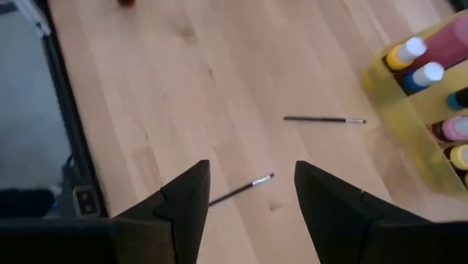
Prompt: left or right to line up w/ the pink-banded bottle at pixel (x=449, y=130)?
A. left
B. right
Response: B. right

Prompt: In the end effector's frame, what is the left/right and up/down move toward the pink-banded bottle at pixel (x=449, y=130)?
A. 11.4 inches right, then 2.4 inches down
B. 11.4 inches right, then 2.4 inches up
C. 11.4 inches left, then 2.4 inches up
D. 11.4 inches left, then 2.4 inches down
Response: A. 11.4 inches right, then 2.4 inches down

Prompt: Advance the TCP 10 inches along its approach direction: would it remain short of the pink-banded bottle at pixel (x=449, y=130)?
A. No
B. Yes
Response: A. No

